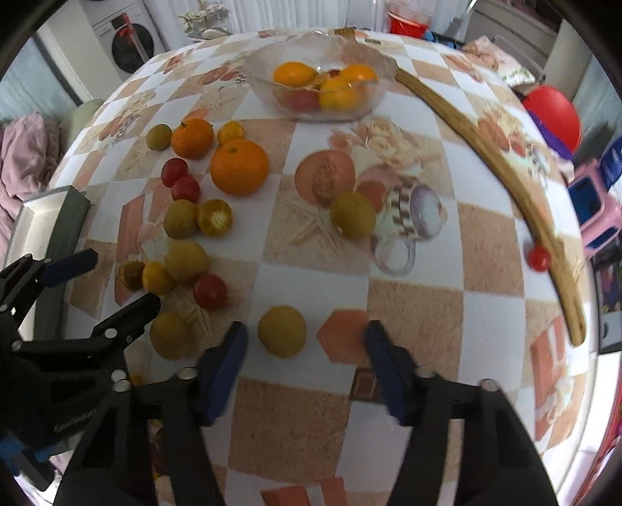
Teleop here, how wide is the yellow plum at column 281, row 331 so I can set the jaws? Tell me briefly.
The yellow plum at column 281, row 331: about 1.0 inches.
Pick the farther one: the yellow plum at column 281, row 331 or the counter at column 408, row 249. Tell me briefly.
The counter, by depth.
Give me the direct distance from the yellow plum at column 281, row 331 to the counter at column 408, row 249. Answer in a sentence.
It comes to 3.5 inches.
